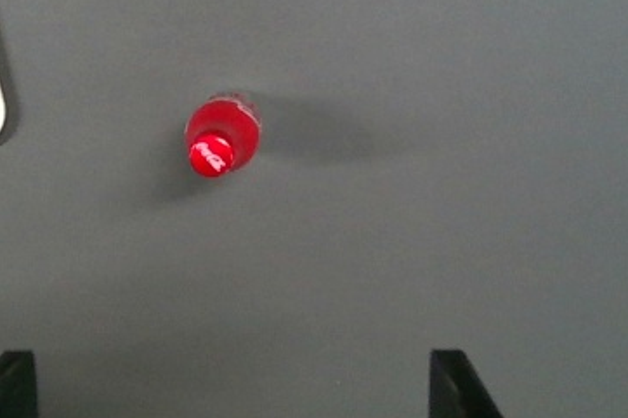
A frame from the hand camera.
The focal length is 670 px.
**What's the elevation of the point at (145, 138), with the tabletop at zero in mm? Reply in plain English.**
It's 0 millimeters up.

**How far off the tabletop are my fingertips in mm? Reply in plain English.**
The tips are 442 millimeters up.

